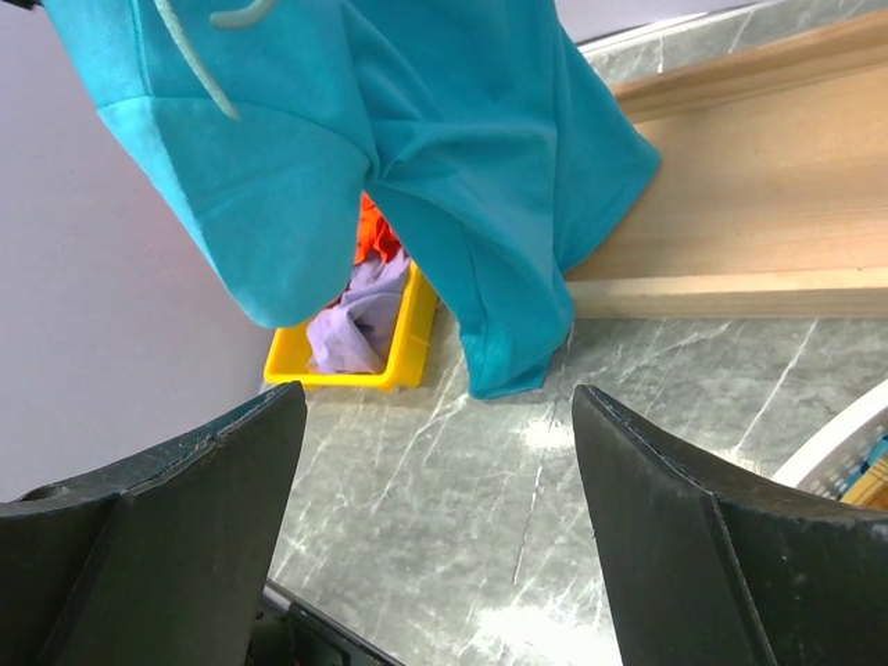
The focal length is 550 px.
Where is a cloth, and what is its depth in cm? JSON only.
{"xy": [350, 336], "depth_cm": 59.0}
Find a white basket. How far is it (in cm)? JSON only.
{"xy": [830, 457], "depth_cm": 30.9}
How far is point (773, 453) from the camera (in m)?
0.398
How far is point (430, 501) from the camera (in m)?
0.569
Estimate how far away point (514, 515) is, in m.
0.505
